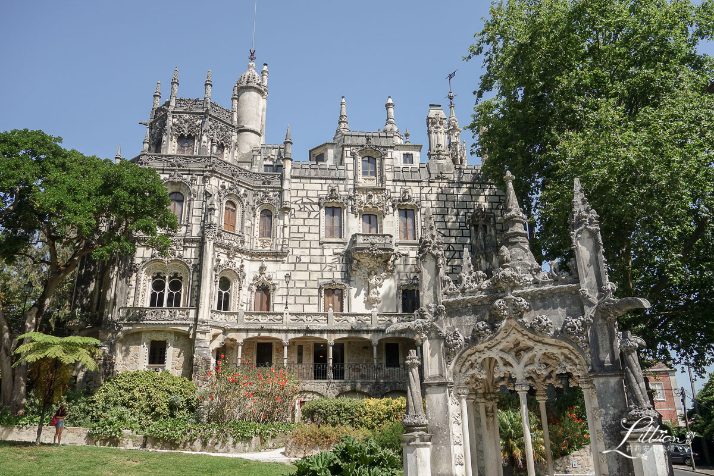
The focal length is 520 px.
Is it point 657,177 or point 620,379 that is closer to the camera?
point 620,379

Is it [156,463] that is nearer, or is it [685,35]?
[156,463]

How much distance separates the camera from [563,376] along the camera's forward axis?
26266mm

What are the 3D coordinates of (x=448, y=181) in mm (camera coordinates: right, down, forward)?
(6786, -4222, 38875)

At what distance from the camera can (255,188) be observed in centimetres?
3700

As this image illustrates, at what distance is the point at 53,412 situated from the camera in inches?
943

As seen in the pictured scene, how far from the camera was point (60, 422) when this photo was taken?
21469 mm

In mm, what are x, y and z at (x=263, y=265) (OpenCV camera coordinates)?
(-6212, 1846, 34906)

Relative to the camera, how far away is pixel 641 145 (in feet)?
69.3

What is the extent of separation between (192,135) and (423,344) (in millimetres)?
29965

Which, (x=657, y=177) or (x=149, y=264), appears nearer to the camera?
(x=657, y=177)

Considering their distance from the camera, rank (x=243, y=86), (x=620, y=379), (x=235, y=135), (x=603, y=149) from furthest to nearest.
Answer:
(x=243, y=86) > (x=235, y=135) > (x=603, y=149) > (x=620, y=379)

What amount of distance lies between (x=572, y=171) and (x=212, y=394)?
18891 mm

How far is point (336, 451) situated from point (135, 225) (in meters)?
20.0

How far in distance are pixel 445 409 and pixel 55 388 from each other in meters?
16.9

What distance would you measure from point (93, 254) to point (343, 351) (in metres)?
15.9

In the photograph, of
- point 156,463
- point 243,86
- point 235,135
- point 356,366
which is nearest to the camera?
point 156,463

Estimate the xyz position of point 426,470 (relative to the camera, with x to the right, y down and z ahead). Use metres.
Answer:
(1.44, 4.80, 10.81)

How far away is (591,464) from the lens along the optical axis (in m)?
19.9

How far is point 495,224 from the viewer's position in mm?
37750

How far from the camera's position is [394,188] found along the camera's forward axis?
126 feet

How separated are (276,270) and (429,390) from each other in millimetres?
24643

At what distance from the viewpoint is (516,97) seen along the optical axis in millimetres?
30109
